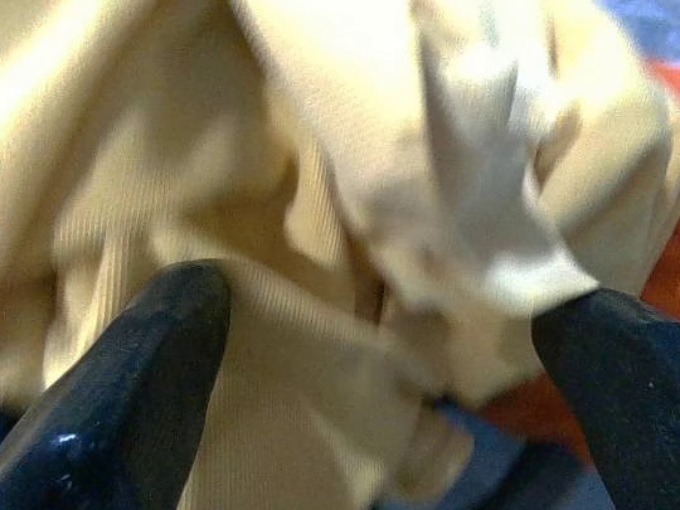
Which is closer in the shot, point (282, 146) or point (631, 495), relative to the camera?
point (631, 495)

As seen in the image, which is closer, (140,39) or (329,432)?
(140,39)

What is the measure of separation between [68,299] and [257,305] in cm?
3.5

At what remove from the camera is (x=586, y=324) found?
0.278 feet

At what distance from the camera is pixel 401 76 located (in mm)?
71

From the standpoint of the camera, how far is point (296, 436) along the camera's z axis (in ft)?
0.362

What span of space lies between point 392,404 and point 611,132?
0.079 metres

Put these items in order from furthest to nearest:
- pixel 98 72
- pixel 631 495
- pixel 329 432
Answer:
pixel 329 432, pixel 98 72, pixel 631 495

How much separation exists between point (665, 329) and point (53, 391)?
0.082 meters

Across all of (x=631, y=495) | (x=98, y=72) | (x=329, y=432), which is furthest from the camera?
(x=329, y=432)

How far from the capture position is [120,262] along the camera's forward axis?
0.309ft

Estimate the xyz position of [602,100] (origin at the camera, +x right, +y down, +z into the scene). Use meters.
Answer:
(0.055, -0.032, 0.105)

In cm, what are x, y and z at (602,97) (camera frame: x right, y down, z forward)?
(5.5, -3.3, 10.5)

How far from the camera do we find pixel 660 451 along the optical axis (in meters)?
0.064

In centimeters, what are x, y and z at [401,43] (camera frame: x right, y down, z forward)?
(0.8, -2.9, 7.1)

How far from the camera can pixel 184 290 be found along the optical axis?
86mm

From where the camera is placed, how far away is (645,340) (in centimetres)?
7.1

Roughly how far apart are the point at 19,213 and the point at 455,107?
7.4 centimetres

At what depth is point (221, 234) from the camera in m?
0.106

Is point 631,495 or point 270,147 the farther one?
point 270,147

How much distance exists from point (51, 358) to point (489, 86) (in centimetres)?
9.3

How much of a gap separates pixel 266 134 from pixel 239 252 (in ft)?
0.082

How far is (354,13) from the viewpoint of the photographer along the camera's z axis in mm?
73
